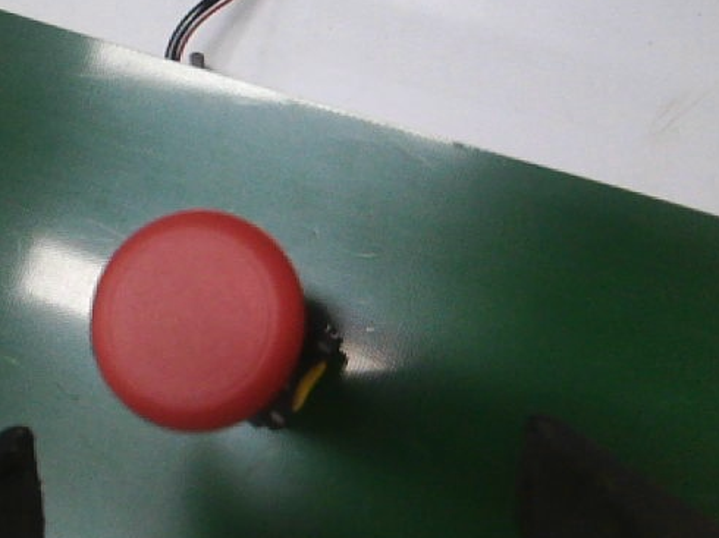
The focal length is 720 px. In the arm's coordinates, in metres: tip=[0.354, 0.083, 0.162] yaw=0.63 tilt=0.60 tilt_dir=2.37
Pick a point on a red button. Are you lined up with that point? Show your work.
Red button: at (197, 311)
Going straight down, the gripper lands at: (326, 466)
Gap right in the image ~ -0.013 m
Gap up in the image ~ 0.024 m
Image right, in the arm's axes = (cos(yaw), sin(yaw)) = (cos(0.63), sin(0.63)) = (0.808, 0.589)
Image up, in the arm's axes = (-sin(yaw), cos(yaw)) = (-0.589, 0.808)
Move = gap right * image right + gap up * image up = -0.013 * (0.808, 0.589) + 0.024 * (-0.589, 0.808) = (-0.025, 0.012) m
Target = tip + move = (0.354, 0.083) + (-0.025, 0.012) = (0.329, 0.095) m
Length of the move = sqrt((-0.025)**2 + 0.012**2) = 0.028 m
Lined up (within 0.02 m)? 0.028 >= 0.02, so no
